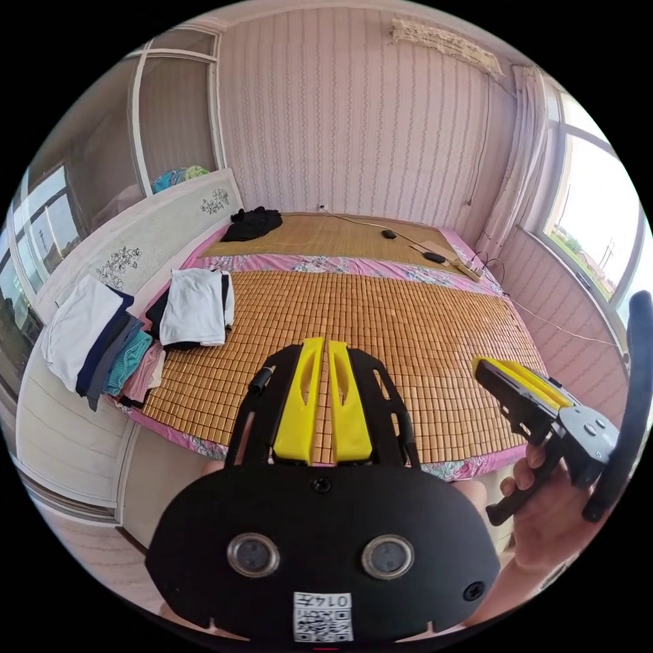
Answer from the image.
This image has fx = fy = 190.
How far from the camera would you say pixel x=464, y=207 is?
1.483 meters

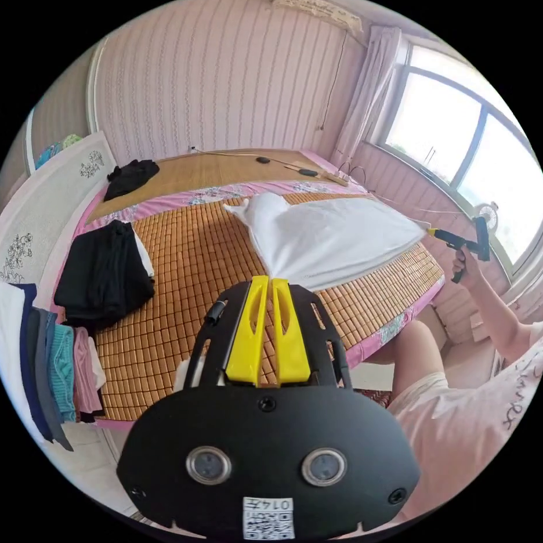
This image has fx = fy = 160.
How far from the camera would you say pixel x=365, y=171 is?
1.681 meters

